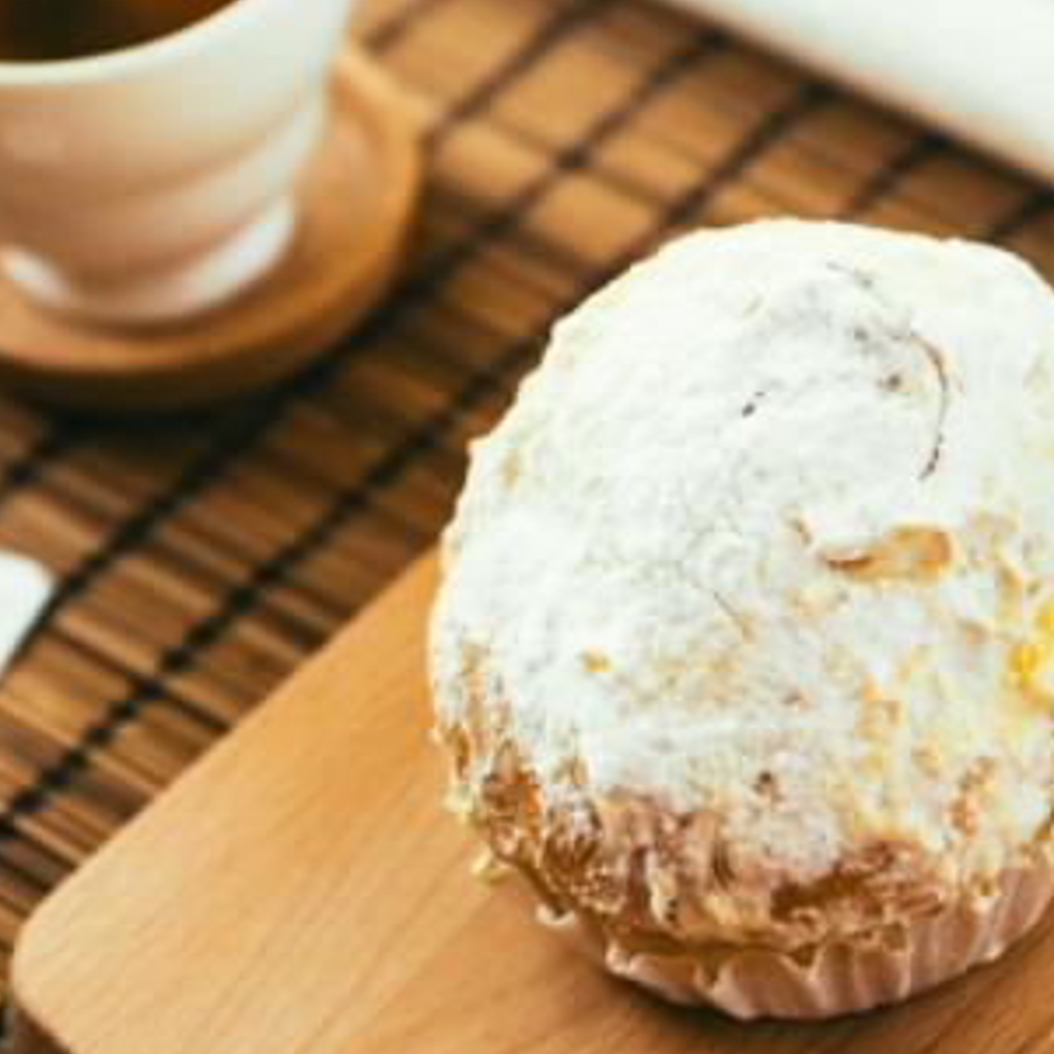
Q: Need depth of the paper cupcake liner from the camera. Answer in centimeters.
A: Roughly 48.5 cm.
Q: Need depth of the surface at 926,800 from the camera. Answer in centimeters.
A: Roughly 47.1 cm.
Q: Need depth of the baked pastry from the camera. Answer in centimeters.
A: Roughly 47.3 cm.
